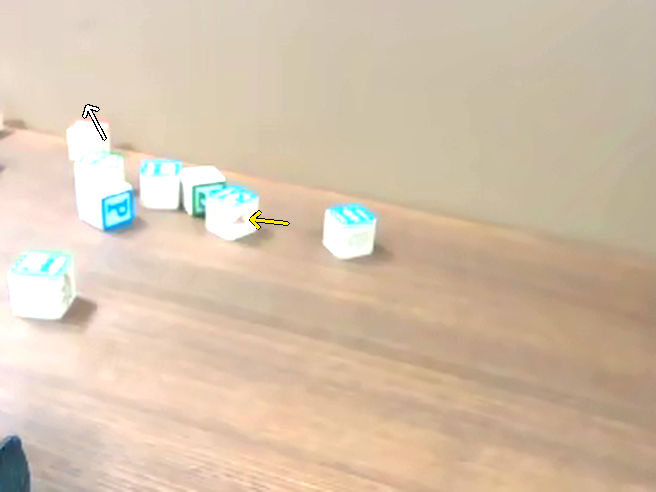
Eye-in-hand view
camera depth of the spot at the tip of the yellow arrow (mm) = 568
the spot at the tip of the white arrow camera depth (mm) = 713
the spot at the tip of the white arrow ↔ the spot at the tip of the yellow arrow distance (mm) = 260
